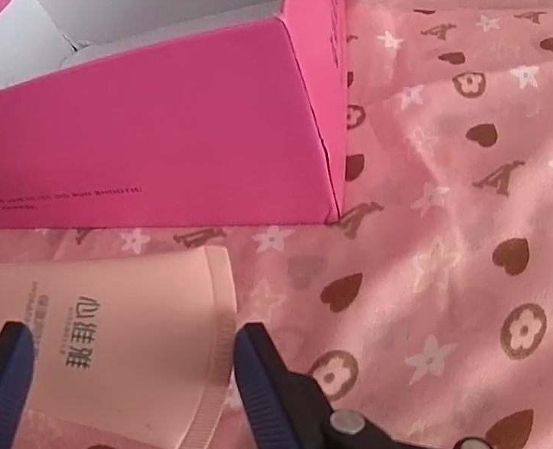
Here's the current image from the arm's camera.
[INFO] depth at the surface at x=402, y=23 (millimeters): 327
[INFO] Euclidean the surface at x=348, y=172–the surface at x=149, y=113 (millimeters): 111
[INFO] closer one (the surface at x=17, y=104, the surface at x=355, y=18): surface at x=17, y=104
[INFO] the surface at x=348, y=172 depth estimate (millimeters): 247
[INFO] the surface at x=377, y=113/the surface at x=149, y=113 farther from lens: surface at x=377, y=113
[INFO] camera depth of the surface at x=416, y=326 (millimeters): 177
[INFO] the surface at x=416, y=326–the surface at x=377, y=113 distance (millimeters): 136
